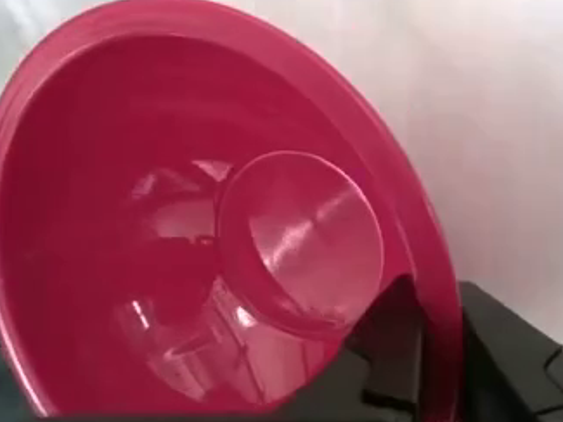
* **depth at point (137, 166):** 145 mm
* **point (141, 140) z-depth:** 140 mm
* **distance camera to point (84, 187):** 147 mm
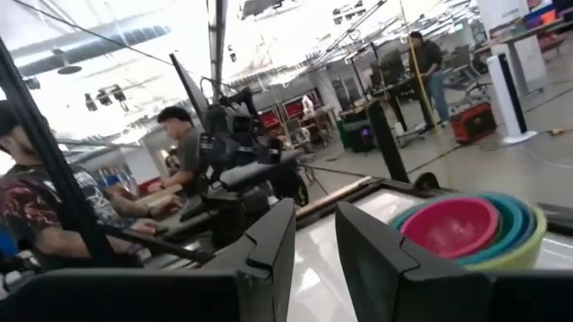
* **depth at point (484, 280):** 36 mm
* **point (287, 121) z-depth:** 4310 mm
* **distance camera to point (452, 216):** 403 mm
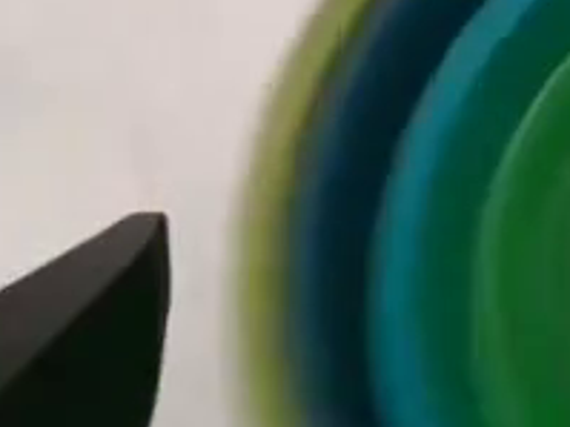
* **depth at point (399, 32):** 168 mm
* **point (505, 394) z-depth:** 171 mm
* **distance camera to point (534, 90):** 170 mm
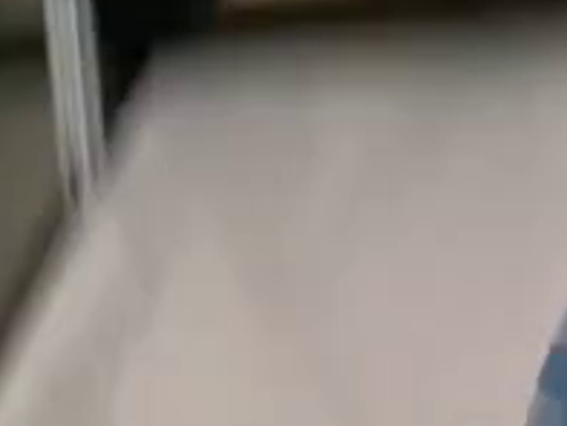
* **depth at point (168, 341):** 533 mm
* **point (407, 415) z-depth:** 436 mm
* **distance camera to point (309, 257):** 554 mm
